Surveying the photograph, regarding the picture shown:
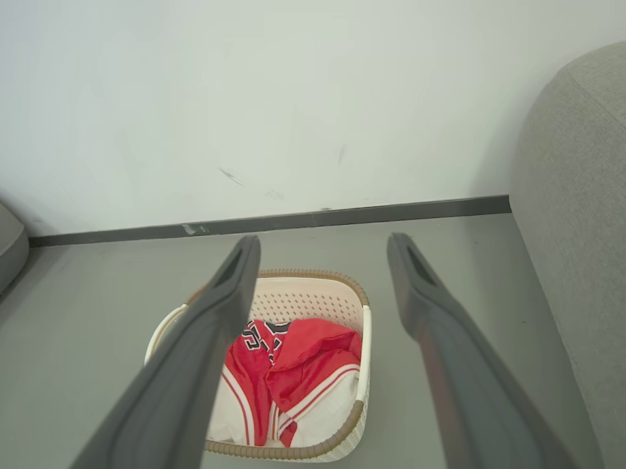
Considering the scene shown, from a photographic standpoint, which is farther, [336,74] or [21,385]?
[21,385]

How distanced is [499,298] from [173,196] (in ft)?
2.301

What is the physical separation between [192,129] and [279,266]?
12.76 inches

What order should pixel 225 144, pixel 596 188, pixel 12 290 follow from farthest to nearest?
1. pixel 12 290
2. pixel 225 144
3. pixel 596 188

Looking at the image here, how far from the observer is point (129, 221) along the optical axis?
853mm

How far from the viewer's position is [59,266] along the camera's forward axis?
0.911 meters

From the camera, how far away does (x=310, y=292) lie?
486 mm

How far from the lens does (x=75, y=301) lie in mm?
785

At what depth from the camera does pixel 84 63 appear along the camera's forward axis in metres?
0.540

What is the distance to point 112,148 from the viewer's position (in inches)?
26.57

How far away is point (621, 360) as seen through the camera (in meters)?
0.242

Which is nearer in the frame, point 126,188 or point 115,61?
point 115,61

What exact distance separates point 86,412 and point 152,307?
222mm

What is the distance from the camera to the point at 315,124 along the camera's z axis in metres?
0.558

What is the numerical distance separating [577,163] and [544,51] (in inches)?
8.41

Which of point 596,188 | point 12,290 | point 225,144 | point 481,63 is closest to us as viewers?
point 596,188

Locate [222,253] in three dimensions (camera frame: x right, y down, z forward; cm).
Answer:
(-21.6, 4.5, 76.8)

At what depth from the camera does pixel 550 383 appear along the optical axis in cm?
41.7

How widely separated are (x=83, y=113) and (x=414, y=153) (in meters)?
0.647

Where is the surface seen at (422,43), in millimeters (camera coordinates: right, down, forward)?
(150, -263, 437)

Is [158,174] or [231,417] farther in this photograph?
[158,174]

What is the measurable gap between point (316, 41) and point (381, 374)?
0.499 m

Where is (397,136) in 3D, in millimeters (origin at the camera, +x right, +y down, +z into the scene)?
(144, -168, 550)
